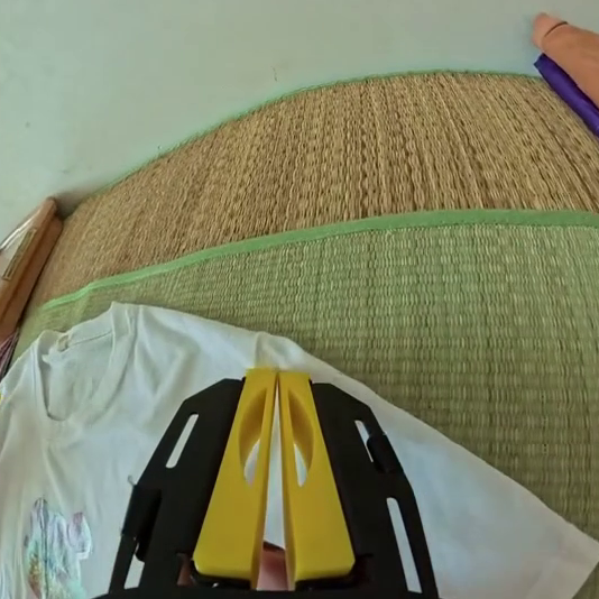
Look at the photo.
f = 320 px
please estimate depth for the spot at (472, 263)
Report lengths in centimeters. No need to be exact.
18 cm
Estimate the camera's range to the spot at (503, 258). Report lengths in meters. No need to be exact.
0.18 m
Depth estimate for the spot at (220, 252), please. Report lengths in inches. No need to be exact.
11 in
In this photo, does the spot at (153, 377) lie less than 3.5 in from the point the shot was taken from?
no
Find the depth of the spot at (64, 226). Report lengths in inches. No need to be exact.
21 in
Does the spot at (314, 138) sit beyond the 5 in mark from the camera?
yes
